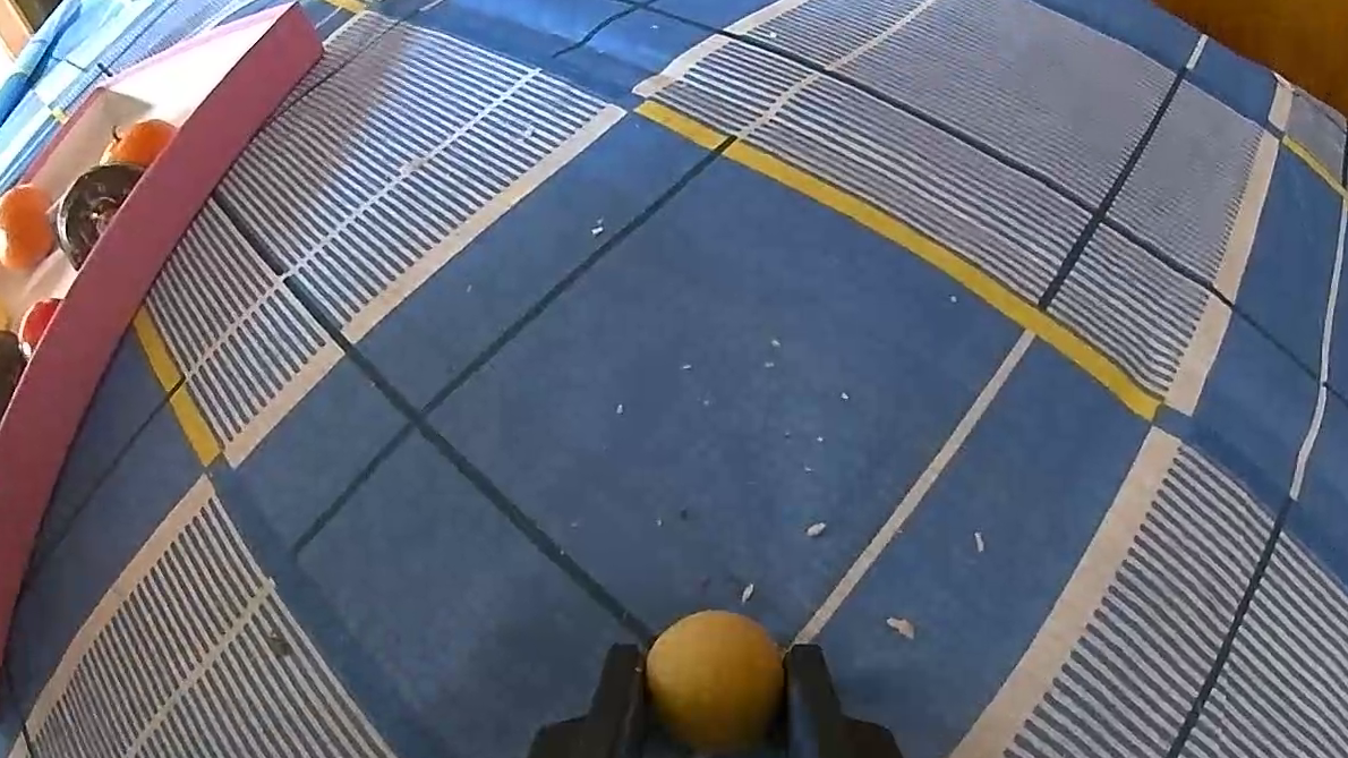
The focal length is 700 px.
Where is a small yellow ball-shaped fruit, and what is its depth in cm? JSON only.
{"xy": [711, 669], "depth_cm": 10.8}
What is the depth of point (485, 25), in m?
0.215
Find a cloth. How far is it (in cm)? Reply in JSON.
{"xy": [685, 213], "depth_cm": 16.8}
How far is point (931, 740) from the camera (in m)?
0.115
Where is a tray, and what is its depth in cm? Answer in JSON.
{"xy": [246, 65], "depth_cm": 18.6}
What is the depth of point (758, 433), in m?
0.143
